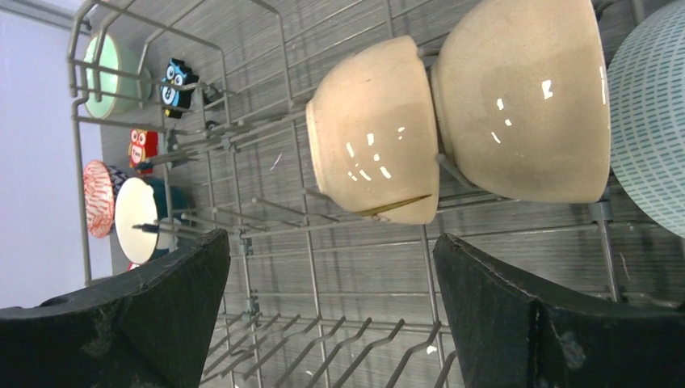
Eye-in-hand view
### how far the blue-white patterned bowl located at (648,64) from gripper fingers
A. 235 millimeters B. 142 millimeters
B

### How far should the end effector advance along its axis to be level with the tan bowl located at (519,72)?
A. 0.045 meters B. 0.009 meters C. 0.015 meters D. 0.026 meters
A

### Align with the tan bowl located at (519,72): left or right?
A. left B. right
B

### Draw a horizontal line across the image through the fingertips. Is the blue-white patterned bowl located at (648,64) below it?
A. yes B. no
B

